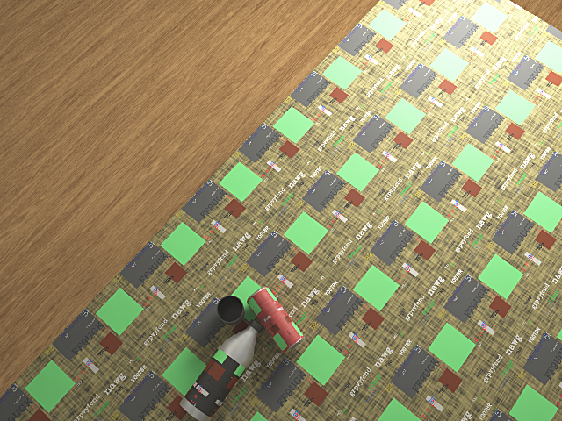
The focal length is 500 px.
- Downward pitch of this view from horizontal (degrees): 70 degrees
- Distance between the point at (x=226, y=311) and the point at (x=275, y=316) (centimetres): 11.4 centimeters
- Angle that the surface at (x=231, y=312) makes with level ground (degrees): 0 degrees
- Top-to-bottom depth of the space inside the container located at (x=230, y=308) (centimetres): 5.7 centimeters
